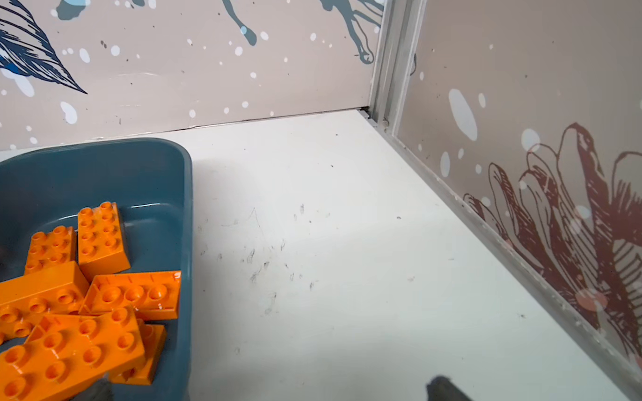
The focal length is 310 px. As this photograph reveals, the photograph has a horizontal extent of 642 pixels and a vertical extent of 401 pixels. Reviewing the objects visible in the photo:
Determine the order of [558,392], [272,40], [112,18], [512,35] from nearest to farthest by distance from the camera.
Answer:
[558,392], [512,35], [112,18], [272,40]

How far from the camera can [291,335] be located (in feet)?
0.67

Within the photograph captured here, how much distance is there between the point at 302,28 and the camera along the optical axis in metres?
0.44

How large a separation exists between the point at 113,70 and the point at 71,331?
1.167ft

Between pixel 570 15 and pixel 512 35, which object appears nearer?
pixel 570 15

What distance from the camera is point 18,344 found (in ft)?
0.57

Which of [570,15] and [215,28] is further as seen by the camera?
[215,28]

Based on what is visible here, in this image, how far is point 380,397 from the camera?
18.5 cm

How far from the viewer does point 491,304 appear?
244mm

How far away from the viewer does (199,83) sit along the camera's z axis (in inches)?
16.89

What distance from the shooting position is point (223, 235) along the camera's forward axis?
268 mm

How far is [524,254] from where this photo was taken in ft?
1.12

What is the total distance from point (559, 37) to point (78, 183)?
0.41 meters

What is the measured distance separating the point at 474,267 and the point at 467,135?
173 mm

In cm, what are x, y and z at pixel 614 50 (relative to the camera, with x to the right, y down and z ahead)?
(19.2, -9.3, 25.1)

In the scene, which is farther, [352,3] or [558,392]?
[352,3]

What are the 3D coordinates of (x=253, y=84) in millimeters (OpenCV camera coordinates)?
(-102, -157, 457)

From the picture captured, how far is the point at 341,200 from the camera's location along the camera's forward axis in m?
0.32

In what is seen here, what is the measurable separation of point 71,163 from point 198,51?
0.23 metres

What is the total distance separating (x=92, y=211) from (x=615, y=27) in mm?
404

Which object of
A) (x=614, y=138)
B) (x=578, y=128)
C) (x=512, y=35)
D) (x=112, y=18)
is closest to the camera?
(x=614, y=138)

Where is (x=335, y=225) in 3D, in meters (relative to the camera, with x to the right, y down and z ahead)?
(0.010, 0.022, 0.290)

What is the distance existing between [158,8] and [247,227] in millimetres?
293
